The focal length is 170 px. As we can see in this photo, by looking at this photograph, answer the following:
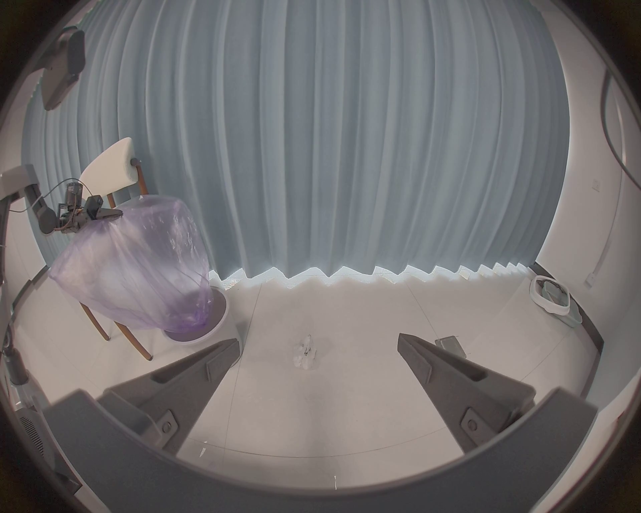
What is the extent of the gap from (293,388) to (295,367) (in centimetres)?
7.4

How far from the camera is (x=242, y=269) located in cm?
94.3

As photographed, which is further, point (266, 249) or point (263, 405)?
point (266, 249)

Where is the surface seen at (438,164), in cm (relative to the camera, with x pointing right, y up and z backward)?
(49.2, 38.6, -57.7)

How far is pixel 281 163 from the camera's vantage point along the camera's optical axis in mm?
577

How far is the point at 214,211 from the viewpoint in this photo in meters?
0.694

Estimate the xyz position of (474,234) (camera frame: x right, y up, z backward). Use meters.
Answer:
(0.837, 0.122, -0.738)

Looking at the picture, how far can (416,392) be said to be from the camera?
416 mm

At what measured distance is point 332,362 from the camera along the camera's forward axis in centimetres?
54.5

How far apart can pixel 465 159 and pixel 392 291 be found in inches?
28.11

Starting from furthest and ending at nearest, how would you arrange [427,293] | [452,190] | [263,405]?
[427,293]
[452,190]
[263,405]

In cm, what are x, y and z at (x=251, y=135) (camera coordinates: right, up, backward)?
(-26.1, 46.4, -54.5)

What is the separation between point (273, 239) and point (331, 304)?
0.416 metres

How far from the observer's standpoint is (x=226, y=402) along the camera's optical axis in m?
0.400

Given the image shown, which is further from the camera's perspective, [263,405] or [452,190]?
[452,190]

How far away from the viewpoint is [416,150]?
1.832 feet

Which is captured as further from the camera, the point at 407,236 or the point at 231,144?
the point at 407,236

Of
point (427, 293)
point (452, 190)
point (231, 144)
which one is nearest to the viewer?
point (231, 144)

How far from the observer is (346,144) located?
56.8 cm

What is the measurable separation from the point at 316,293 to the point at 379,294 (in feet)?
1.029

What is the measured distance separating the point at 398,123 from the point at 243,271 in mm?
1028

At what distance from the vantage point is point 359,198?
708mm

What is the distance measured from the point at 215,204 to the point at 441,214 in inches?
41.10
